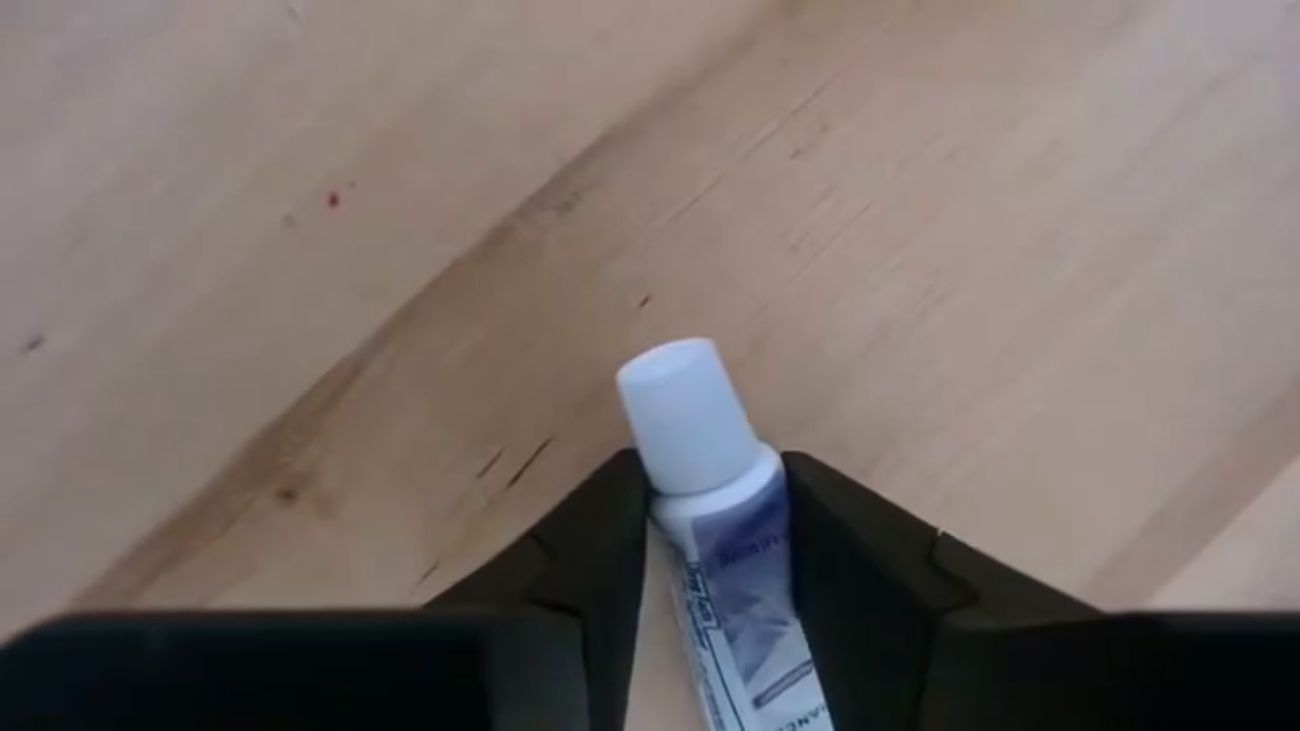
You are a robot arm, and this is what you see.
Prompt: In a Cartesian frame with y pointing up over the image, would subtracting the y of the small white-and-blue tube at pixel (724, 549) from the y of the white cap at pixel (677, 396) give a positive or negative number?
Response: Positive.

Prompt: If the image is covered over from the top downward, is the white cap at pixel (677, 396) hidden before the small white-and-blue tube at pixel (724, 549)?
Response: Yes.

